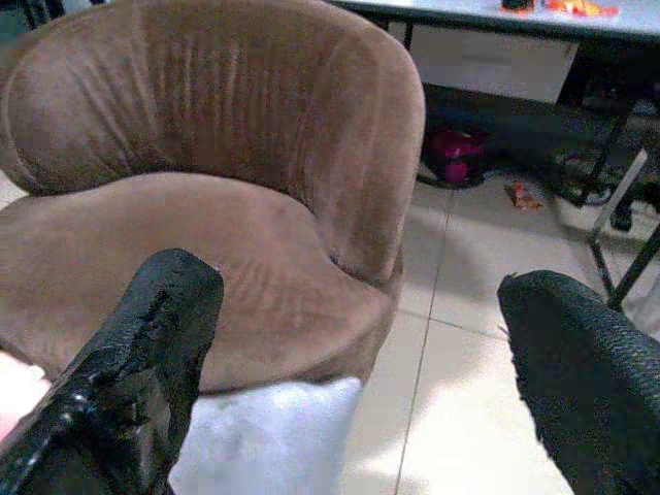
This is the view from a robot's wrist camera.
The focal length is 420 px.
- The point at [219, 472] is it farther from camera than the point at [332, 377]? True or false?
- false
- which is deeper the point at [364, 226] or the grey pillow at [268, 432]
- I'd go with the point at [364, 226].
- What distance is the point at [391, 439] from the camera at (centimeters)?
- Looks like 87.2 cm.
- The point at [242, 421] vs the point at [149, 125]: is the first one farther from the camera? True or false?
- false
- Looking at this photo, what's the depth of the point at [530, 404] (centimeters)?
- Depth: 9.8 cm.
